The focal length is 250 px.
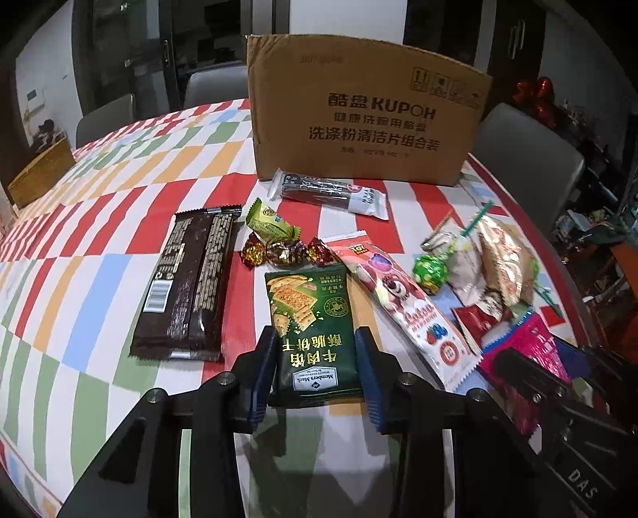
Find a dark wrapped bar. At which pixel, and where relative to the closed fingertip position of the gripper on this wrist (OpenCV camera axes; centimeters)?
(331,193), offset (1.4, -10.1, 7.2)

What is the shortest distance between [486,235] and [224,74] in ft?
2.675

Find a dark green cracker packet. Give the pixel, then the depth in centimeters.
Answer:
(313, 322), 12.5 centimeters

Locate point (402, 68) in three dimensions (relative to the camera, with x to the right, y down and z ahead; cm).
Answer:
(7.2, -16.9, 14.2)

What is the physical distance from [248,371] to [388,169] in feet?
0.760

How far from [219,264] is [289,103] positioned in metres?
0.144

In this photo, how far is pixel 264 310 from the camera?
0.477ft

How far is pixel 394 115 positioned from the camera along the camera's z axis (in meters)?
0.182

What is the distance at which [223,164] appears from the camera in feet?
0.861

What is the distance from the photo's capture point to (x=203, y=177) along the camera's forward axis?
244 millimetres

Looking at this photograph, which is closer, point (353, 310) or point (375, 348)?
point (375, 348)

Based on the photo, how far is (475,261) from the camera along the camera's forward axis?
14.2cm

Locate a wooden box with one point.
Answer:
[39,175]

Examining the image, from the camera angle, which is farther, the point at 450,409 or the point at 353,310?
the point at 353,310

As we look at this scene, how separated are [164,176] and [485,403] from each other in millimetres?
356

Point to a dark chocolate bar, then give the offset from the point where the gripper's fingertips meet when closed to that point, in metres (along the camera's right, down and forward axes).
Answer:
[188,282], offset (-0.078, -0.028, 0.005)

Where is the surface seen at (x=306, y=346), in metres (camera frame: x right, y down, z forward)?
(-0.004, 0.037, 0.117)

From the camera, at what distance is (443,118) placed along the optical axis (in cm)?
18.0

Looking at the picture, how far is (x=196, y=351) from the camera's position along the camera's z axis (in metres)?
0.116

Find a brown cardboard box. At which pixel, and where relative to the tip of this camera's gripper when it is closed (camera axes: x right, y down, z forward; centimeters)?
[358, 111], offset (3.8, -17.4, 4.9)

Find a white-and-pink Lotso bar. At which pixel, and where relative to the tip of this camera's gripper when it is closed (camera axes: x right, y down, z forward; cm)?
(406, 303), offset (5.3, -1.6, 0.5)

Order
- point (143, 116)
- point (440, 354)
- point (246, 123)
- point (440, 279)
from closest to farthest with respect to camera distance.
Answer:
1. point (440, 354)
2. point (440, 279)
3. point (246, 123)
4. point (143, 116)

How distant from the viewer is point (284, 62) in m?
0.139
